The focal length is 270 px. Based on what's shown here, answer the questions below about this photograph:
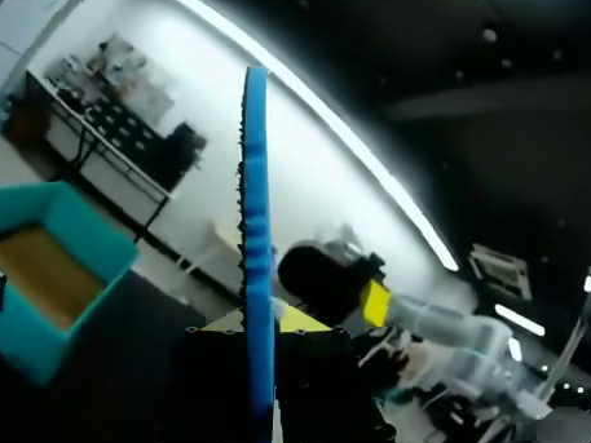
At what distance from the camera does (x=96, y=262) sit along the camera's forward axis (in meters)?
0.559

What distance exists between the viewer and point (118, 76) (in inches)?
90.61

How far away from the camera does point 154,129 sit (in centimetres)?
231.3

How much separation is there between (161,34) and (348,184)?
119.83 inches

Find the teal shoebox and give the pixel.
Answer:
(36,271)

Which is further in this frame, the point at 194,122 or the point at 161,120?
the point at 194,122

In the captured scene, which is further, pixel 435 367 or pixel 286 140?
pixel 435 367

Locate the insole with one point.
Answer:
[257, 271]

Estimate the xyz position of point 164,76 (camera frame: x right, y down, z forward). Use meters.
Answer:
(-1.442, -1.616, 2.490)

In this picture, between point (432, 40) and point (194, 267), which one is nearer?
point (432, 40)

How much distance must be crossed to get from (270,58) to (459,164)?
8.540 ft

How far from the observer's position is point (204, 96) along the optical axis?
2683mm

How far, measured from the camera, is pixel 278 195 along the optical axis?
10.549 ft

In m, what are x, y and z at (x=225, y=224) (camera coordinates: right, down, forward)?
(-0.795, 0.035, 3.055)

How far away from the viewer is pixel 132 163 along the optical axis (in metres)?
2.252

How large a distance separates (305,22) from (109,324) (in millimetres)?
3382

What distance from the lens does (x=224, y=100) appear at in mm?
2766

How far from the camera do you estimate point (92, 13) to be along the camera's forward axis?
177.6 centimetres

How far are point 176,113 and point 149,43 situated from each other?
1.093m
